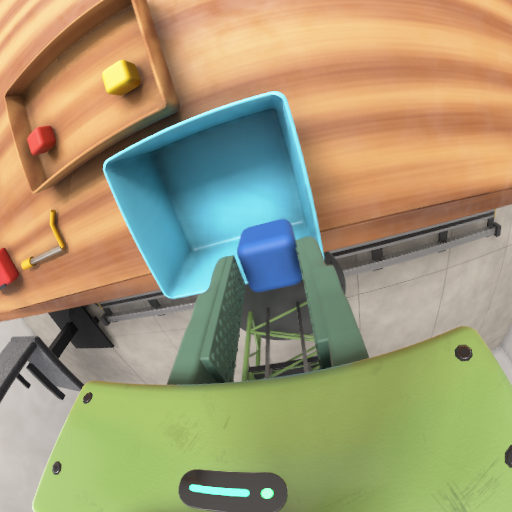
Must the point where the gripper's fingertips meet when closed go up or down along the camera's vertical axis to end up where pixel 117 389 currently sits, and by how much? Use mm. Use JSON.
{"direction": "down", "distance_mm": 38}

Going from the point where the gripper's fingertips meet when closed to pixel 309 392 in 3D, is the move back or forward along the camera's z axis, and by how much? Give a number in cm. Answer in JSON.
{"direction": "back", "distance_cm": 10.6}

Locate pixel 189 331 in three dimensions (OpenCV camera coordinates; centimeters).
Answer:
(-2.5, 2.8, 8.5)

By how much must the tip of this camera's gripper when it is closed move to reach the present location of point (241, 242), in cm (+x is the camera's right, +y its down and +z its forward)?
(-1.6, -0.6, -0.7)

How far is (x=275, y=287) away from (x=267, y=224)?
1.54 inches

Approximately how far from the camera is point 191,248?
0.28 metres

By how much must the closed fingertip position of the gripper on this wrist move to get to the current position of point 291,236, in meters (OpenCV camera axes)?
(0.011, -0.009, -0.015)

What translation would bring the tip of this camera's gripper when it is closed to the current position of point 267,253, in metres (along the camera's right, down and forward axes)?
(-0.002, 0.000, -0.015)

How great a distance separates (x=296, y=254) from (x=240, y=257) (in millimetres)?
31

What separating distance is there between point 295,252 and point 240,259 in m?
0.03

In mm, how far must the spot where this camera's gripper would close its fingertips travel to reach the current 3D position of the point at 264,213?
115

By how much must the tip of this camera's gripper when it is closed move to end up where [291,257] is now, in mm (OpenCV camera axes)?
(12, 3, -14)

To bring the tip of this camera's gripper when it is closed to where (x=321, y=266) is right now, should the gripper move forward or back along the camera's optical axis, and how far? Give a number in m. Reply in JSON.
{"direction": "back", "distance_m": 0.049}

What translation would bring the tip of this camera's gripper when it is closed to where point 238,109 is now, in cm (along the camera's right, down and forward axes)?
(-2.0, -10.0, 0.1)

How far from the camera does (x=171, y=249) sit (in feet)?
0.75

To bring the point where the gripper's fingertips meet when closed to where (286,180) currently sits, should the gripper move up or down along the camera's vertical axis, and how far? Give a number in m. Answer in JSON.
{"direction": "up", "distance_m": 0.074}

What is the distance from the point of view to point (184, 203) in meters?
0.25

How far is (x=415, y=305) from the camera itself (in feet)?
4.11

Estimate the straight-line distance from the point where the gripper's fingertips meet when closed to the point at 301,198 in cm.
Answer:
10.3

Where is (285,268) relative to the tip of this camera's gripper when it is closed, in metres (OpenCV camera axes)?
(0.009, 0.009, -0.011)
